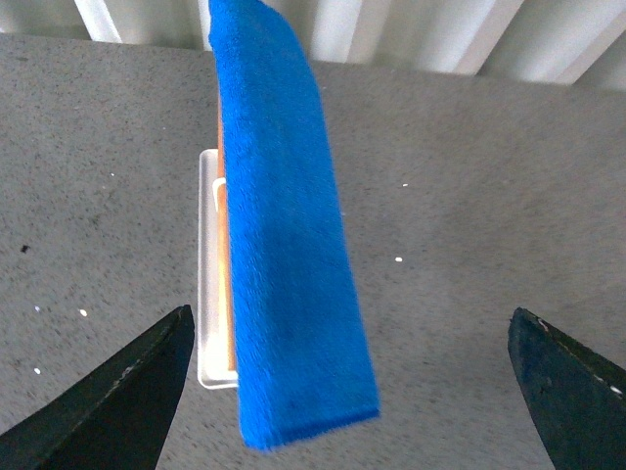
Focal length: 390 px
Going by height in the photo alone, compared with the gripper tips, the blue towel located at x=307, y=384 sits lower.
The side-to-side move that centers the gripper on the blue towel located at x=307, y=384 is 1 cm left.
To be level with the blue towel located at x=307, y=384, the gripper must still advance 6 cm.
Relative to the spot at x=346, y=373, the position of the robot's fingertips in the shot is higher.
